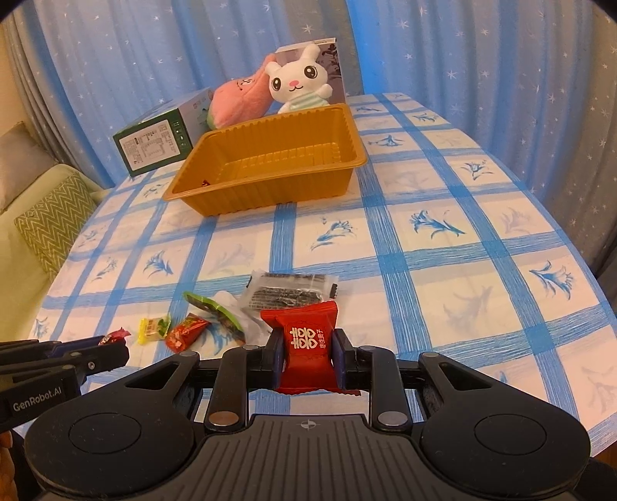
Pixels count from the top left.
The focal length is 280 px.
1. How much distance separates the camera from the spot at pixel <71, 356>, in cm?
Roughly 12.4 cm from the viewpoint.
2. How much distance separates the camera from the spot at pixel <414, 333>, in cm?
Roughly 22.7 cm from the viewpoint.
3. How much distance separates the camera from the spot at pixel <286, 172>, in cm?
Roughly 32.6 cm from the viewpoint.
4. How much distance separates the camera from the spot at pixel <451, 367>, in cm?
Roughly 7.8 cm from the viewpoint.
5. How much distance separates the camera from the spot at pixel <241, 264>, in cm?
Roughly 32.7 cm from the viewpoint.
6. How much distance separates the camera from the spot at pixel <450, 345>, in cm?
Roughly 21.1 cm from the viewpoint.
